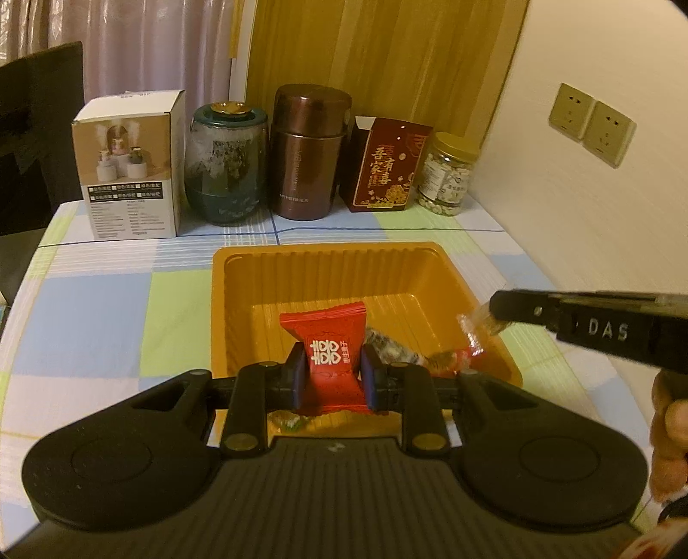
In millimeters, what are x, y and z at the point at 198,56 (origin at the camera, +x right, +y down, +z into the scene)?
(-517, -807, 926)

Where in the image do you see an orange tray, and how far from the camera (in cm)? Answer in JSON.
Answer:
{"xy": [241, 301], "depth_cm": 33.7}

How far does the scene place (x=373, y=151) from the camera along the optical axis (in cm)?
46.0

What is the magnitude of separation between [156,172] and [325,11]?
337 millimetres

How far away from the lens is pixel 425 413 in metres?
0.072

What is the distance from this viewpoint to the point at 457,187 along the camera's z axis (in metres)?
0.547

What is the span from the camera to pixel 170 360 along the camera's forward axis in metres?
0.280

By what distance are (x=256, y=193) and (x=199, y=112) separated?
144 millimetres

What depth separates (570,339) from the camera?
0.375 feet

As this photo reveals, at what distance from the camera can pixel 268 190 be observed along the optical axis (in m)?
0.480

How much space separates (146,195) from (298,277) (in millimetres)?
226

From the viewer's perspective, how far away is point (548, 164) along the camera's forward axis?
47.9cm

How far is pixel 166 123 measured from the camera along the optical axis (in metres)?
0.301

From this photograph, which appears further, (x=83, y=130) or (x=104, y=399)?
(x=83, y=130)

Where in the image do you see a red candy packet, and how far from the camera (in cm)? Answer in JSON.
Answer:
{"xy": [329, 344], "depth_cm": 14.6}

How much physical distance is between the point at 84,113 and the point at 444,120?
60.8 centimetres

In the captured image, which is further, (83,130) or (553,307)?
(83,130)

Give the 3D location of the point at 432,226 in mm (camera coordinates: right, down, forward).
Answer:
(172, -81, 551)

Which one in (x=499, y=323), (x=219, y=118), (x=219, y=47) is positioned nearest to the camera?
(x=499, y=323)
